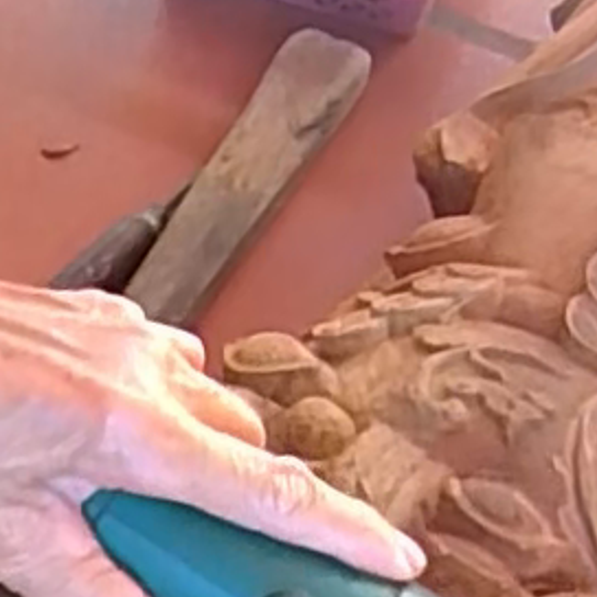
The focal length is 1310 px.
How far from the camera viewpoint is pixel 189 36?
85.6 cm

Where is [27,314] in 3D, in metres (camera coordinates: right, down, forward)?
(-0.067, 0.004, 0.323)

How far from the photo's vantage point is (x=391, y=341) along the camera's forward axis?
0.50 m

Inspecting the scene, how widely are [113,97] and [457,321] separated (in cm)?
39.0

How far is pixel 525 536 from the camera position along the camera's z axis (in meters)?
0.44

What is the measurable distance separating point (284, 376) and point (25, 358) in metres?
0.18

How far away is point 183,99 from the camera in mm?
812

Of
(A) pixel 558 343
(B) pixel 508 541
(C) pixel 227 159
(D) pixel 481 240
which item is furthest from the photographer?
(C) pixel 227 159

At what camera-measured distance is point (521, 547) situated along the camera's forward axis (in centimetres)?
43.6

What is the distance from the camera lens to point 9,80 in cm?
82.6

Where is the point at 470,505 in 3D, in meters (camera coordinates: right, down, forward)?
(0.055, 0.066, 0.444)

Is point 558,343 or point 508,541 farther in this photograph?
point 558,343

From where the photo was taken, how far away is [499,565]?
434mm

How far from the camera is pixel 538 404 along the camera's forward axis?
1.518ft

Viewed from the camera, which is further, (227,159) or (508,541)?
(227,159)

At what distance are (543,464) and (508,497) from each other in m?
0.02

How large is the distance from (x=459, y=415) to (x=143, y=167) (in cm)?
37.4

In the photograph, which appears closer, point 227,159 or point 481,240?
point 481,240

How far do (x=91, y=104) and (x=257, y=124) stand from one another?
12.2 cm

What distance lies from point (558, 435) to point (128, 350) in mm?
190

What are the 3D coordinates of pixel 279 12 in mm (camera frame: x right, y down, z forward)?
(-12, -188, 851)

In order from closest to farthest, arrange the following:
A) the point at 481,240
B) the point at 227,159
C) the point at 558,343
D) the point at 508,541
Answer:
the point at 508,541 → the point at 558,343 → the point at 481,240 → the point at 227,159

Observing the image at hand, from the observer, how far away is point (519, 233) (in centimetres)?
54.5
